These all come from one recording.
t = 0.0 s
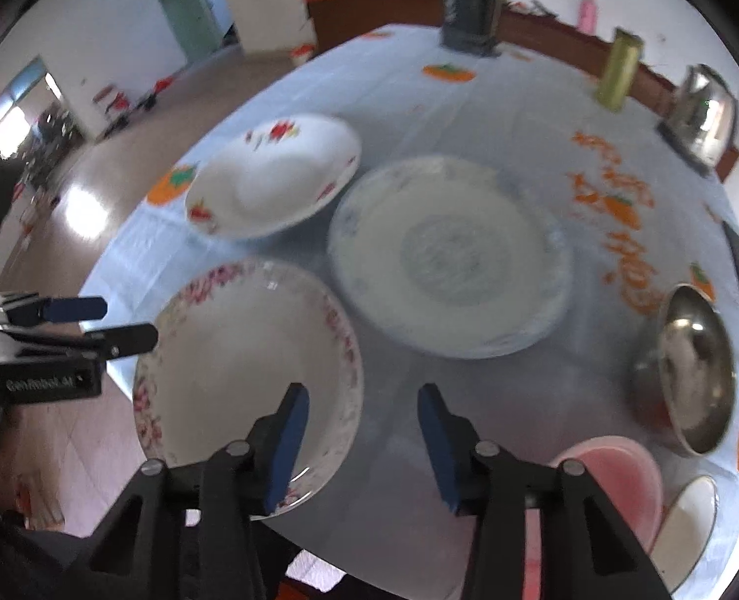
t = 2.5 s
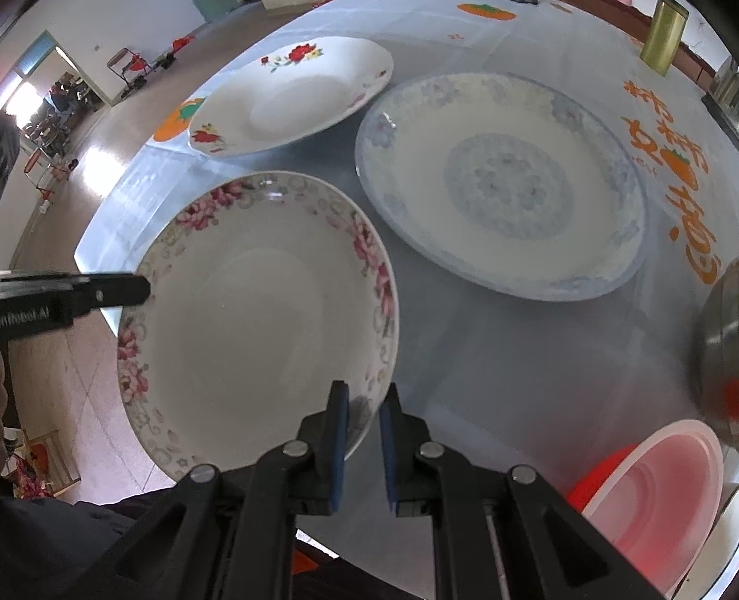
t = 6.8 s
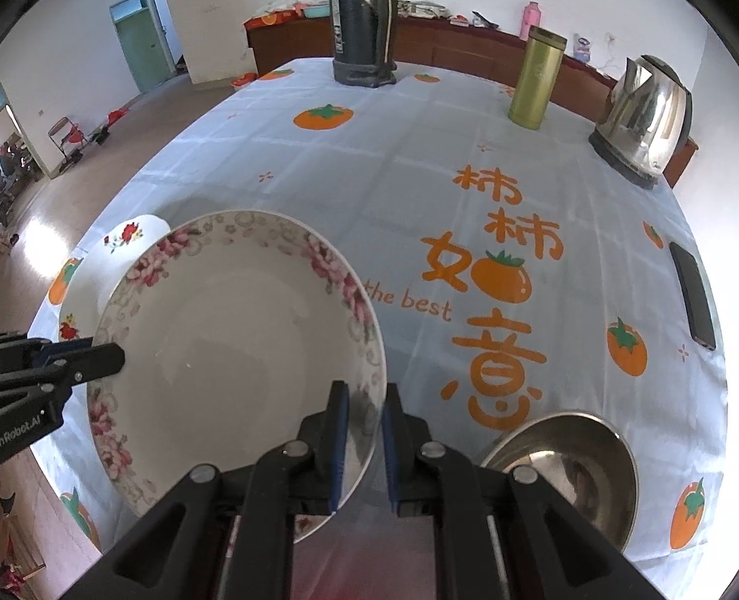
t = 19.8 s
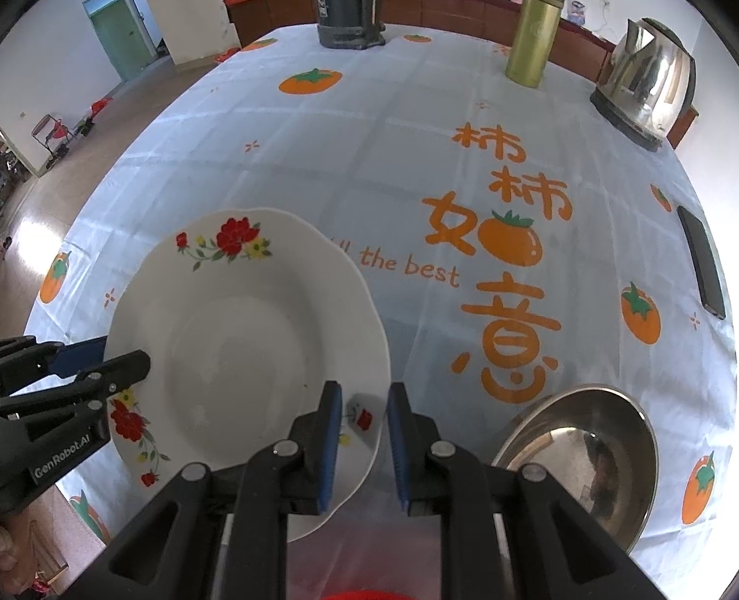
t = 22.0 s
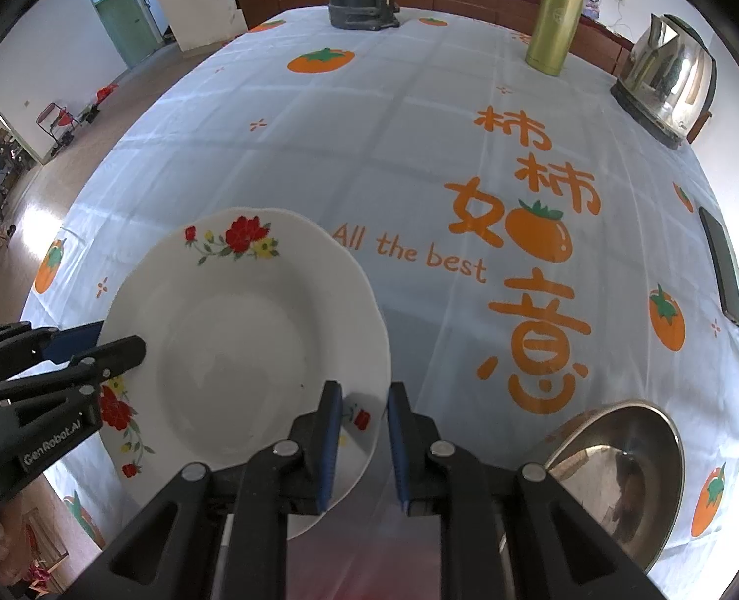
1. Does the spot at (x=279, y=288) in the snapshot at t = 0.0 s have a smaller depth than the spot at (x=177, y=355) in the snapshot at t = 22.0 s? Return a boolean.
false
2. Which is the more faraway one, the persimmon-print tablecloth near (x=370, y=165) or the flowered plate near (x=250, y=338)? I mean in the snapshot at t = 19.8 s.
the persimmon-print tablecloth
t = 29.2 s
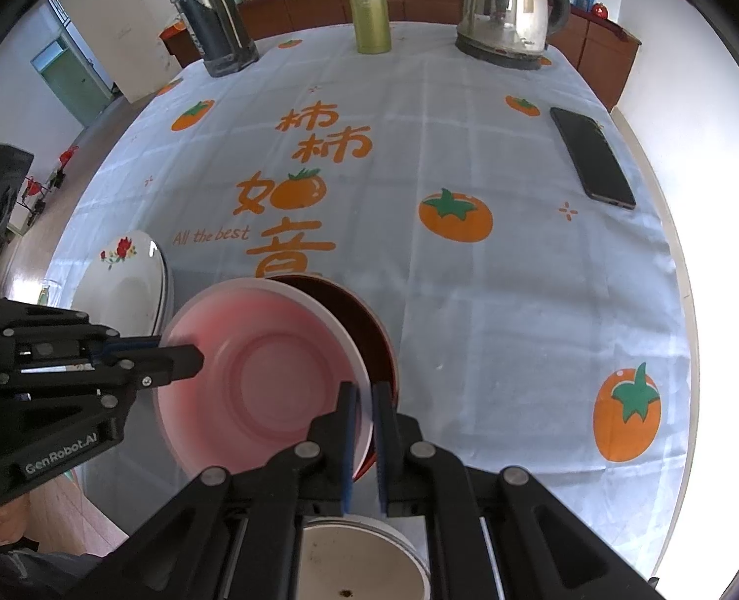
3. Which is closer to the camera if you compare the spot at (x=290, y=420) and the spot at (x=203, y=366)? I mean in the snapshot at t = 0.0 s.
the spot at (x=290, y=420)
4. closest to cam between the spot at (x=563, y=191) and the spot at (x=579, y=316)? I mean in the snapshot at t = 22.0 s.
the spot at (x=579, y=316)
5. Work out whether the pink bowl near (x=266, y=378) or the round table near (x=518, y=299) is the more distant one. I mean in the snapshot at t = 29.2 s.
the round table
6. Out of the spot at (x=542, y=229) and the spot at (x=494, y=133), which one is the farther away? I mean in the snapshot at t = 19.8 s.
the spot at (x=494, y=133)
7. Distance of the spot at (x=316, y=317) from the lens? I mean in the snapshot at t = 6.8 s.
15 cm
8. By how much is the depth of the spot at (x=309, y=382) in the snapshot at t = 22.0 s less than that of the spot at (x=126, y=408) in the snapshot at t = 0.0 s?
84 cm
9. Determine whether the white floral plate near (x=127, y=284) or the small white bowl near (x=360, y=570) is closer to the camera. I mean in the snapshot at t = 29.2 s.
the small white bowl
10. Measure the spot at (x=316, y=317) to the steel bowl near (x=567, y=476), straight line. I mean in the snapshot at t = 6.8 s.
18 cm
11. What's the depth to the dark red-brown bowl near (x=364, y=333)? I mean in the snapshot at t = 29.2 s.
16 cm
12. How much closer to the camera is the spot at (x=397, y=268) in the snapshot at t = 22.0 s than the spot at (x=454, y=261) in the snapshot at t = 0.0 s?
3 cm
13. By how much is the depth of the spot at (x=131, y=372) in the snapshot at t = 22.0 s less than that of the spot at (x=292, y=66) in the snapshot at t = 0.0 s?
229 cm
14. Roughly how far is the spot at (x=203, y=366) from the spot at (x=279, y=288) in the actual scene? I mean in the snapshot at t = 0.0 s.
9 cm
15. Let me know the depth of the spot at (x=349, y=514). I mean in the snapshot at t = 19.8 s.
15 cm
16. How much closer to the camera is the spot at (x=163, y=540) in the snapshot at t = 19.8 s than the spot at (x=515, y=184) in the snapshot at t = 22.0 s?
17 cm
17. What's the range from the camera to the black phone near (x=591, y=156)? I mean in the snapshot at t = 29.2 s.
26 cm
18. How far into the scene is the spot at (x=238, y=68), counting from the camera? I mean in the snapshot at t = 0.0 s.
274 cm
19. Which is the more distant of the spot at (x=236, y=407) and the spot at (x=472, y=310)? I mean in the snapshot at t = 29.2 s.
the spot at (x=472, y=310)
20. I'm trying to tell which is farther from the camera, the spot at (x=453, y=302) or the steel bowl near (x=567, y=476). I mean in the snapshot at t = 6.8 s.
the spot at (x=453, y=302)
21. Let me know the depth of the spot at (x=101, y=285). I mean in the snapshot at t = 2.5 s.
12 cm
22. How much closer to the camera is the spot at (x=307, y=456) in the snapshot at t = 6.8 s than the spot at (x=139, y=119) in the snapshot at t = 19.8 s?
193 cm
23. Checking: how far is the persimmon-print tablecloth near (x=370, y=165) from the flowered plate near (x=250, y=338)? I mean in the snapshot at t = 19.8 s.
19 cm
